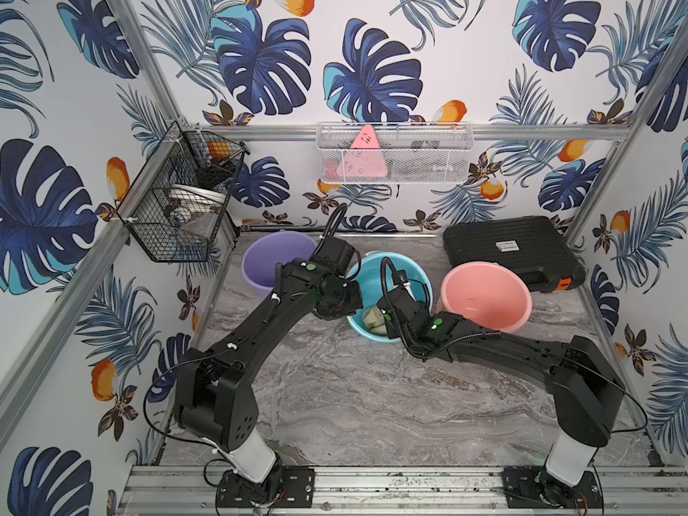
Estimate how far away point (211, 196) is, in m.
0.836
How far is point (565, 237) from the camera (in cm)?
125.2
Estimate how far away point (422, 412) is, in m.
0.866
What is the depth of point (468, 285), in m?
0.888
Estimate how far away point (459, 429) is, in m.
0.843
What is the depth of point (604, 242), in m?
1.087
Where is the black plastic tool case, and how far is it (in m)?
(537, 248), 1.115 m
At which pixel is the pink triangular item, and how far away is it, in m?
(365, 160), 0.890 m
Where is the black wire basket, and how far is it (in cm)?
(176, 209), 85.0 cm
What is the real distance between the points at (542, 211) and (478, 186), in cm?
26.4
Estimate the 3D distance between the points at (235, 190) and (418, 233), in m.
0.630
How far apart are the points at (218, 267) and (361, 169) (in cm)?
63.6
